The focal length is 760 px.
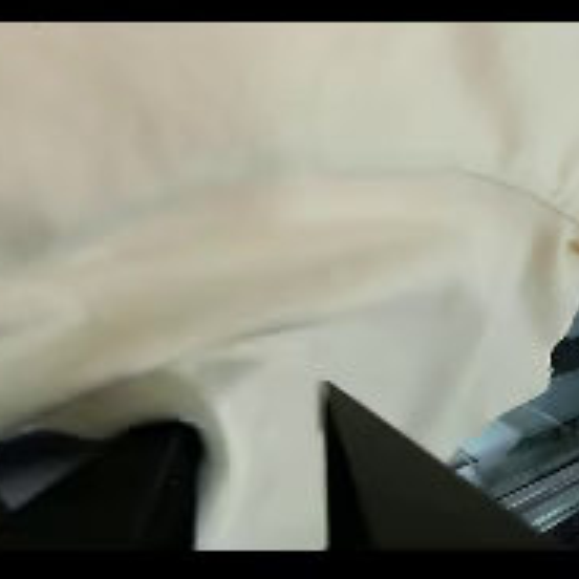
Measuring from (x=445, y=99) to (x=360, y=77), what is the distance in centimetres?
2.9

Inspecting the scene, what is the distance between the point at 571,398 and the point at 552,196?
0.186 meters

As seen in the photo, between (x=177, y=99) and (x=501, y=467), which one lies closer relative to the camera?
(x=177, y=99)

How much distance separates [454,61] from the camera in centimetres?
17.1

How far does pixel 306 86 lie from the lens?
14.7 cm

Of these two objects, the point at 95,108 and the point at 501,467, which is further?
the point at 501,467

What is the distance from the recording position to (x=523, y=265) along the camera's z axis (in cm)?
23.7

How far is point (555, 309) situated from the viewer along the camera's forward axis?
0.261 m

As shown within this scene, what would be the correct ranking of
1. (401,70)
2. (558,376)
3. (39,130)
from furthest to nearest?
(558,376) > (401,70) > (39,130)

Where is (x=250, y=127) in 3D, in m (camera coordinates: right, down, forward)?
(-0.007, -0.031, 0.143)

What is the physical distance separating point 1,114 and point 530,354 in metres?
0.211

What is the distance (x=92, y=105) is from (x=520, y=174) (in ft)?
0.425

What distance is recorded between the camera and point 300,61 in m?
0.143

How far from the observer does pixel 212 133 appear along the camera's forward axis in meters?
0.138

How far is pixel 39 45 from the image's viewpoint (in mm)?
109

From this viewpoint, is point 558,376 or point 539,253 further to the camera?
point 558,376

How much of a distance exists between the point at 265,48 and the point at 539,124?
0.322 ft

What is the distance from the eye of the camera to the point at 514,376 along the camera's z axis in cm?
27.5

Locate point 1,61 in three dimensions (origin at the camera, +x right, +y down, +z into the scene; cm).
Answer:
(-4.1, -3.3, 10.7)

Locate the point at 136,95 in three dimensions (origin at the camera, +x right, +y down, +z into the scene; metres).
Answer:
(-0.025, -0.032, 0.124)

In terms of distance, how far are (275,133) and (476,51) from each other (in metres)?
0.058

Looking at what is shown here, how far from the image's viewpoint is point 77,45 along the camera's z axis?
11.3cm

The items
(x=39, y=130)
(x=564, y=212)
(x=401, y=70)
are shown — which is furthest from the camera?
(x=564, y=212)
